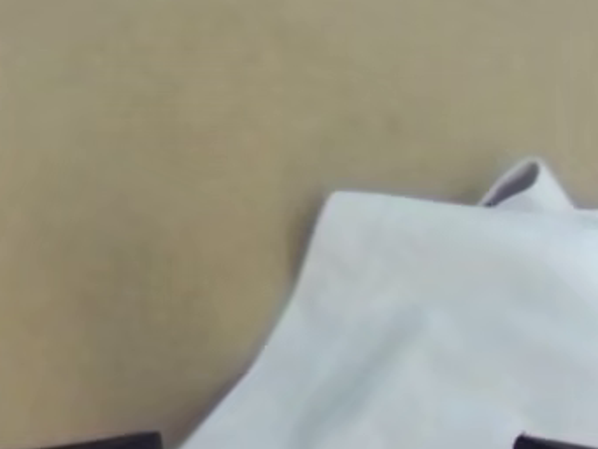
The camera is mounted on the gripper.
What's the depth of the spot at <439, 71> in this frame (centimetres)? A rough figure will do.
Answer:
29 centimeters.
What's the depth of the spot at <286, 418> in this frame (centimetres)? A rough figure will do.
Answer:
23 centimeters.
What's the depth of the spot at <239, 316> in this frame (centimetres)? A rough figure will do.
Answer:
24 centimeters.
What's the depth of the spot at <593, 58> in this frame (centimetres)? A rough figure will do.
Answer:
33 centimeters.
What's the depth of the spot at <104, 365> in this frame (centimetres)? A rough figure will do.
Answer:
22 centimeters.
